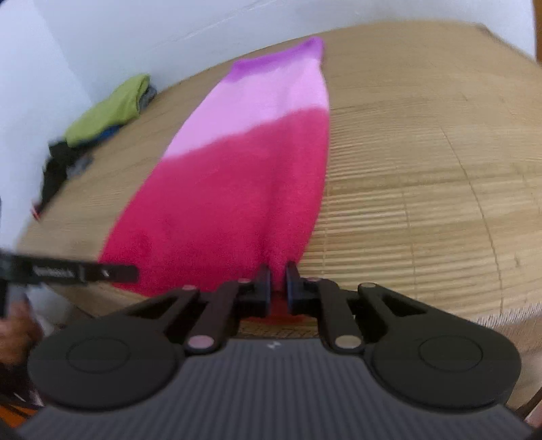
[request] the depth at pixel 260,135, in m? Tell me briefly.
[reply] I'd say 0.270 m.
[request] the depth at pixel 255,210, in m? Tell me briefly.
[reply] I'd say 0.205 m.
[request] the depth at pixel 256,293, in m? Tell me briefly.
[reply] I'd say 0.098 m.
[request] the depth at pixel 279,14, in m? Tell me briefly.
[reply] I'd say 0.548 m.
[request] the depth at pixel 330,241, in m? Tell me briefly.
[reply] I'd say 0.171 m.
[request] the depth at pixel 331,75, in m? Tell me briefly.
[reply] I'd say 0.355 m.
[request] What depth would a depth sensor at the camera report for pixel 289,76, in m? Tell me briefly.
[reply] Its depth is about 0.367 m.
